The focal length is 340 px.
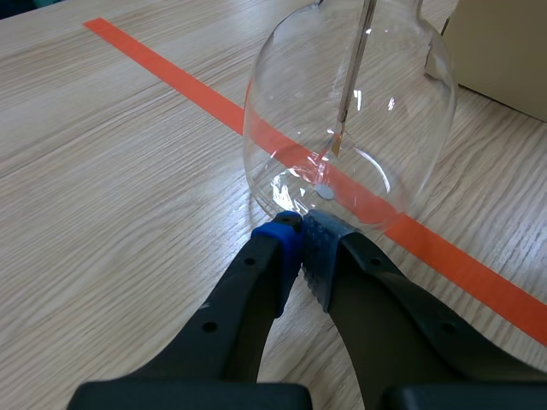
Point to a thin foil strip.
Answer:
(342, 129)

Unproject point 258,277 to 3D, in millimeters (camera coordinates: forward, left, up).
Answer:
(84, 4, -16)

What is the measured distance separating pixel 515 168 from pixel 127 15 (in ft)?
1.172

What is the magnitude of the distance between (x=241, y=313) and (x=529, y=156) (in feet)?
0.759

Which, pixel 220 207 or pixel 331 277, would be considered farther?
pixel 220 207

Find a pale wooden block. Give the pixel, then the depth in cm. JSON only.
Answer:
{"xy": [504, 51], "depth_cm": 22.7}

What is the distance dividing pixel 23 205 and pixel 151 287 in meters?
0.096

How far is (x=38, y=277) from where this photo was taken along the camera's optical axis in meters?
0.161

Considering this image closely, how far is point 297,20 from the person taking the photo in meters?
0.124

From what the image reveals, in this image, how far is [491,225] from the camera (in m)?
0.183

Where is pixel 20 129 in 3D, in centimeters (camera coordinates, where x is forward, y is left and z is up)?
(22.4, 17.3, 5.6)

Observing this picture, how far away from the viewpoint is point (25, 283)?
160 millimetres

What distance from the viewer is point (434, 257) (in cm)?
17.0

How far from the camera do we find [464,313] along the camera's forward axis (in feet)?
0.501

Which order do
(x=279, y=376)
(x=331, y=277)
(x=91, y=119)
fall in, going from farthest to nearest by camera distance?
(x=91, y=119)
(x=279, y=376)
(x=331, y=277)

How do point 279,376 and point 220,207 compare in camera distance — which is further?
point 220,207

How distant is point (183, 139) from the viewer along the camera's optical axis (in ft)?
0.719

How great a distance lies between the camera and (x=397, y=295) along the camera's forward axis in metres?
0.075

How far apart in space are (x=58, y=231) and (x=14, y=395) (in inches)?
3.07
